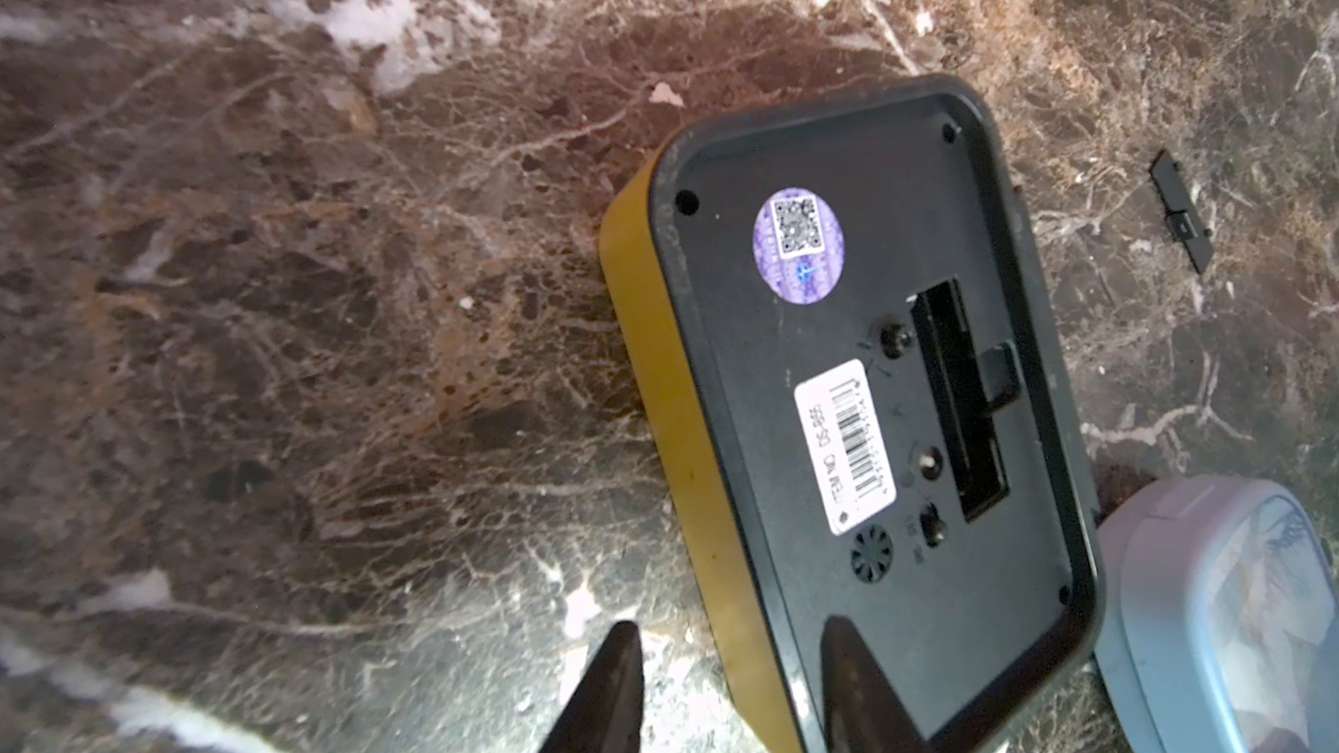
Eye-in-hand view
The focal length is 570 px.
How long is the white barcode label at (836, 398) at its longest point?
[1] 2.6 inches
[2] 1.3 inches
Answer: 2
